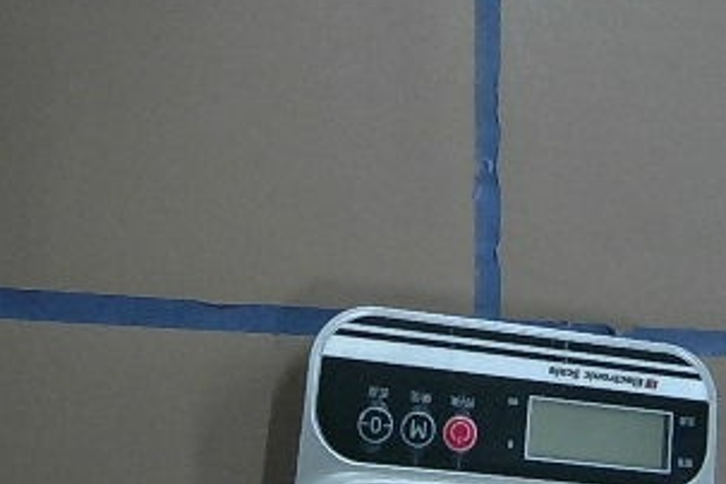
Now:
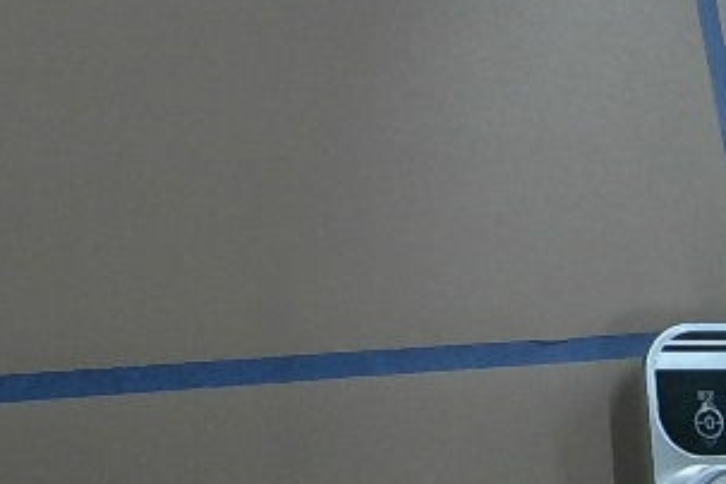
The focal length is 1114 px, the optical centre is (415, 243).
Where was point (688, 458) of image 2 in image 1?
[340, 463]
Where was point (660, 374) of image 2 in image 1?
[326, 362]
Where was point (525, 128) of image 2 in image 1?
[233, 49]
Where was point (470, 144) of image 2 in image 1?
[160, 59]
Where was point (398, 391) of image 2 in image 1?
[11, 340]
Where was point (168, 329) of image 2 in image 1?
out of view
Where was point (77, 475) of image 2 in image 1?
out of view
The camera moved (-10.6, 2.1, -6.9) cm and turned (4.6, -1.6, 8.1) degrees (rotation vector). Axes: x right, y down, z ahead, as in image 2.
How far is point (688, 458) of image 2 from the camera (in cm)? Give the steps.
Same point in image 1: (340, 463)
Lens distortion: small
Without the rotation = (340, 463) rotated by (-4.6, 1.6, -8.1) degrees = (409, 563)
Parallax in x = 409 − 688 = -279 px
Pixels from centre = 409 − 415 = -6 px
Depth = (focal length × move right − pixels from centre × move ahead) / parallax = (1114 × (-10.6) − (-6) × (-6.9)) / (-279) = (-11808.4 − 41.4) / (-279) = -11849.8 / (-279) = 42.5 cm
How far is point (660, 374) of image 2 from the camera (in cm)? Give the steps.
Same point in image 1: (326, 362)
Lens distortion: small
Without the rotation = (326, 362) rotated by (-4.6, 1.6, -8.1) degrees = (380, 462)
Parallax in x = 380 − 660 = -280 px
Pixels from centre = 380 − 415 = -35 px
Depth = (focal length × move right − pixels from centre × move ahead) / parallax = (1114 × (-10.6) − (-35) × (-6.9)) / (-280) = (-11808.4 − 241.5) / (-280) = -12049.9 / (-280) = 43.0 cm
